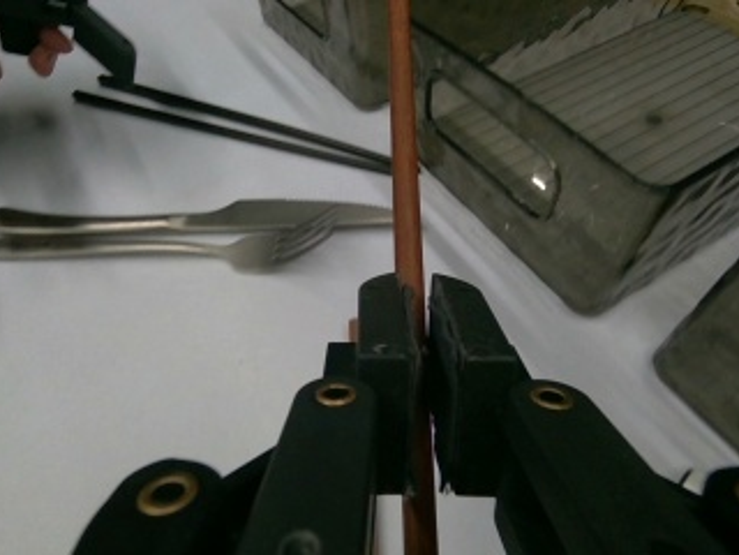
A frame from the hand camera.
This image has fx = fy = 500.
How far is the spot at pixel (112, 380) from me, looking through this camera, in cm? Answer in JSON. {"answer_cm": 21.1}
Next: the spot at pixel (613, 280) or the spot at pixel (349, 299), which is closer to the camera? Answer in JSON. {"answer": "spot at pixel (613, 280)"}
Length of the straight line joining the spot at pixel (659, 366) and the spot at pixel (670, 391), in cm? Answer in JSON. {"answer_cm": 1.1}
